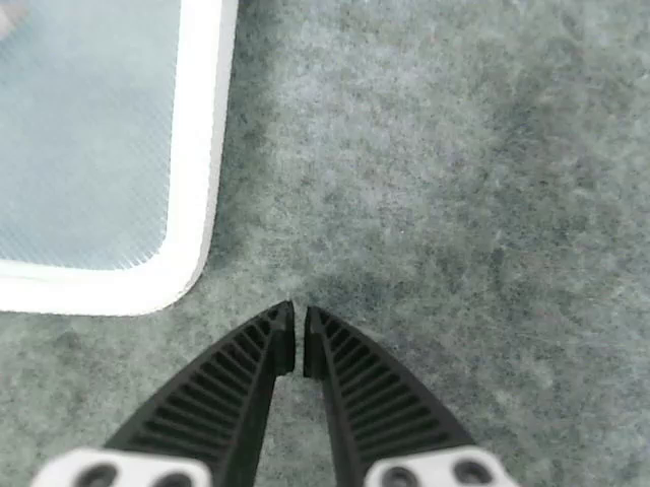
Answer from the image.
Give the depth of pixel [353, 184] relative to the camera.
Roughly 14.3 cm.
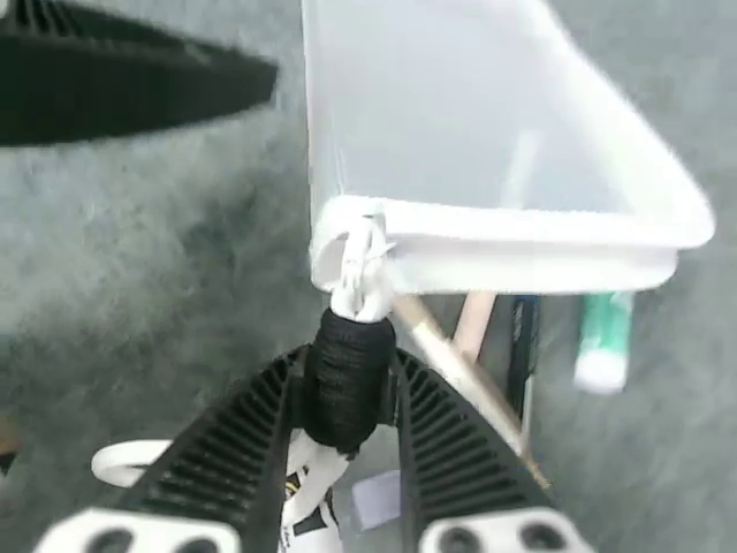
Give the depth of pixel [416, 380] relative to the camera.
Roughly 11.8 cm.
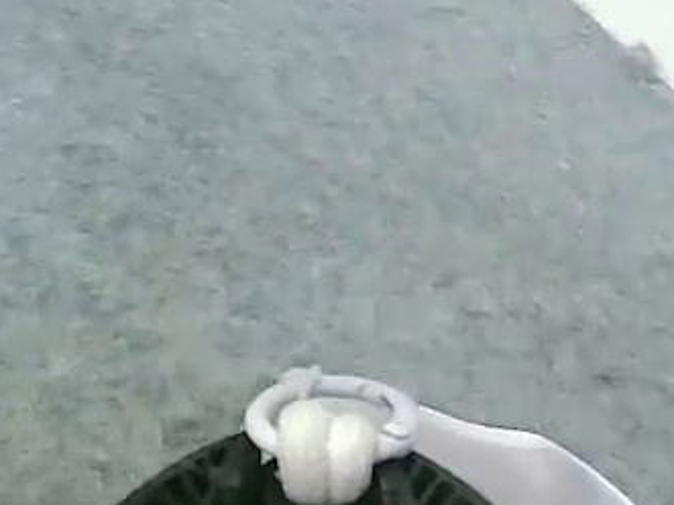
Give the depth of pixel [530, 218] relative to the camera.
Roughly 41.8 cm.
